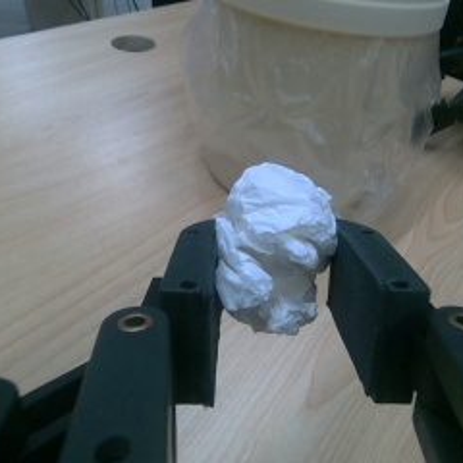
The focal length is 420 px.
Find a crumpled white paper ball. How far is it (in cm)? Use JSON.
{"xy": [272, 244], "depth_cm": 9.3}
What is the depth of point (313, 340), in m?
0.217
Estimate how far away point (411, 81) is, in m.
0.229
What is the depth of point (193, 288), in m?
0.076
